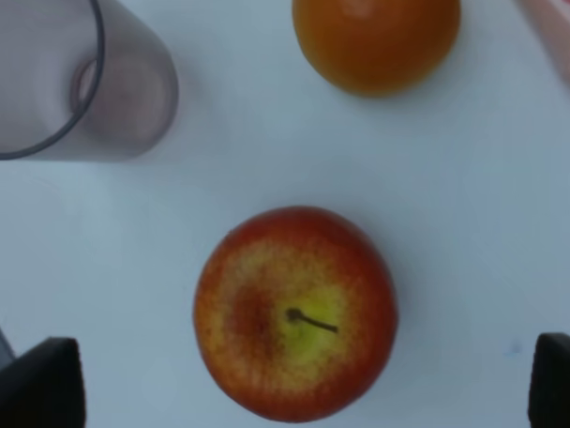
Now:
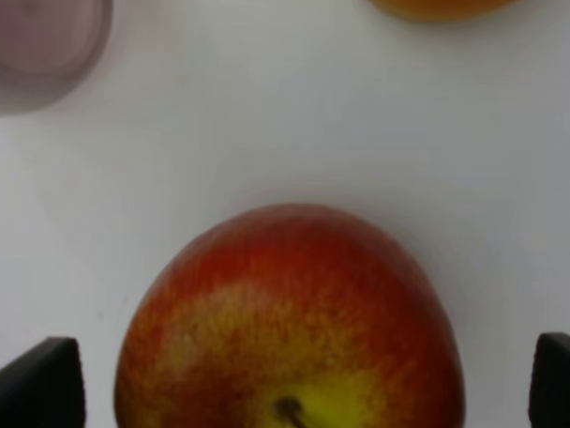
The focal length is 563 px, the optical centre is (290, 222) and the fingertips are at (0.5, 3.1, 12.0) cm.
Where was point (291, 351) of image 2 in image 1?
[294, 275]
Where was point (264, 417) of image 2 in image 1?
[280, 320]
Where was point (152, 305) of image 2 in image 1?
[215, 257]
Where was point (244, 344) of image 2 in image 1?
[268, 272]
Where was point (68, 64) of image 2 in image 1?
[148, 132]
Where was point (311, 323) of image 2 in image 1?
[304, 258]
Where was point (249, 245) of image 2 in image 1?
[268, 222]
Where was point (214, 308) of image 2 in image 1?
[251, 252]
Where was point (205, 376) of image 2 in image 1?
[247, 291]
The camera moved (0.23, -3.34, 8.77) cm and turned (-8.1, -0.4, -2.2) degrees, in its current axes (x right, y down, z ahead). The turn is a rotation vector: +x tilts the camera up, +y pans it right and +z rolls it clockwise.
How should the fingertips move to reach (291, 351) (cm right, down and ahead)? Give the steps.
Same point in image 1: (294, 275)
Lens distortion: small
With the camera's turn undone = (294, 275) rotated by (8.1, 0.4, 2.2) degrees = (297, 195)
Shift in y = 195 - 351 = -156 px
Pixels from centre = 195 - 222 = -27 px
Depth = (focal length * move down - pixels from centre * move ahead) / shift = (563 * (-3.34) - (-27) * 8.77) / (-156) = (-1880.42 - (-236.79)) / (-156) = -1643.63 / (-156) = 10.5 cm
Right of the camera = (x - centre x) * depth / focal length = (291 - 290) * 10.5 / 563 = 0.0 cm
Down from the camera = (y - centre y) * depth / focal length = (351 - 222) * 10.5 / 563 = 2.4 cm
From the fingertips = (right, down, depth) - fingertips = (0.0, 2.4, 10.5) - (0.5, 3.1, 12.0) = (-0.5, -0.7, -1.5) cm
Between the fingers? maybe
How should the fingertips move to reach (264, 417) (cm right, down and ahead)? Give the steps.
Same point in image 1: (280, 320)
Lens distortion: small
With the camera's turn undone = (280, 320) rotated by (8.1, 0.4, 2.2) degrees = (282, 239)
Shift in y = 239 - 417 = -178 px
Pixels from centre = 239 - 222 = 17 px
Depth = (focal length * move down - pixels from centre * move ahead) / shift = (563 * (-3.34) - 17 * 8.77) / (-178) = (-1880.42 - 149.09) / (-178) = -2029.51 / (-178) = 11.4 cm
Right of the camera = (x - centre x) * depth / focal length = (264 - 290) * 11.4 / 563 = -0.5 cm
Down from the camera = (y - centre y) * depth / focal length = (417 - 222) * 11.4 / 563 = 3.9 cm
From the fingertips = (right, down, depth) - fingertips = (-0.5, 3.9, 11.4) - (0.5, 3.1, 12.0) = (-1.0, 0.8, -0.6) cm
Between the fingers? yes
